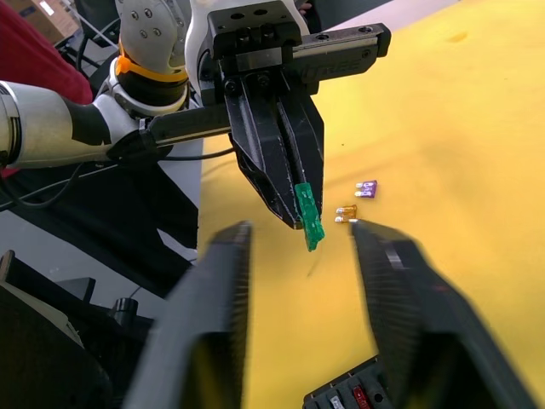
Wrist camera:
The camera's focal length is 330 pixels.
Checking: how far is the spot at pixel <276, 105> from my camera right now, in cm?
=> Approximately 14.0 cm
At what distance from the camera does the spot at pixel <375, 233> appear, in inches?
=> Approximately 3.3 in
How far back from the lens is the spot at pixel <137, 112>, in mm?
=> Approximately 293 mm
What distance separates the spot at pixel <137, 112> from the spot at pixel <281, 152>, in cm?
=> Approximately 22.4 cm
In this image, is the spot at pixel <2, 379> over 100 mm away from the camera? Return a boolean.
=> True
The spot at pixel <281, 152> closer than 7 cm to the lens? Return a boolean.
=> False
